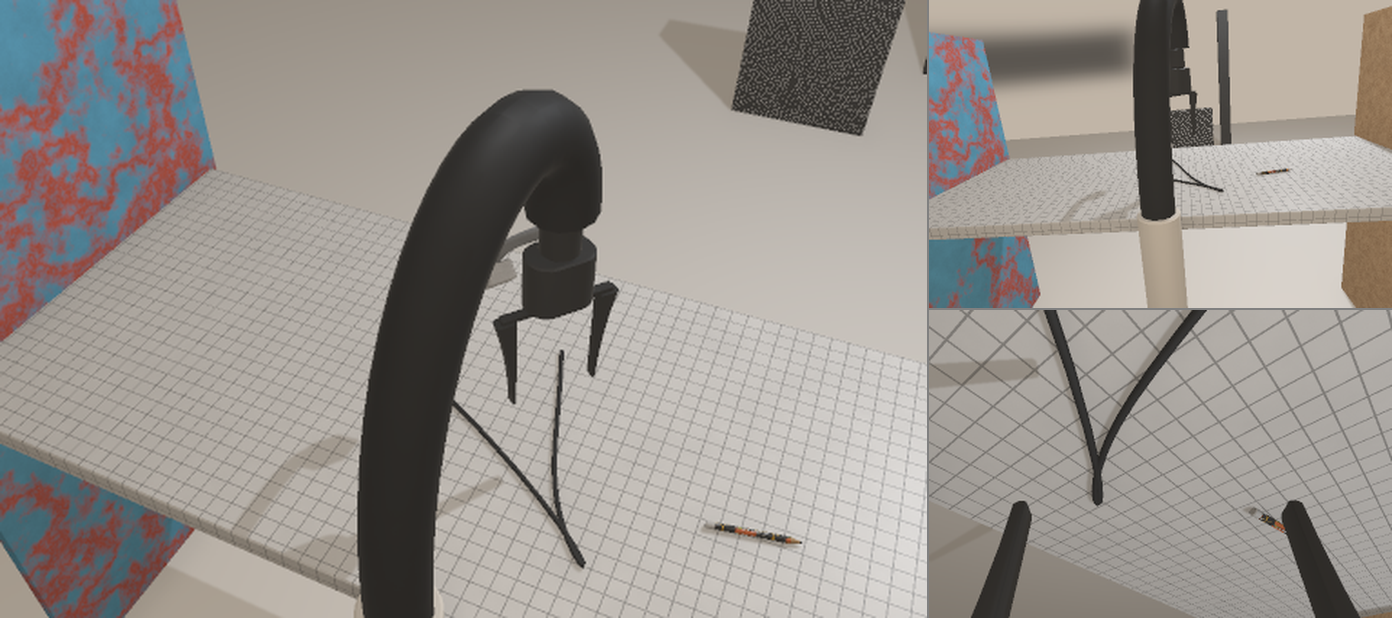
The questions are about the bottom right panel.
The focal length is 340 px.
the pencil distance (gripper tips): 23.6 cm
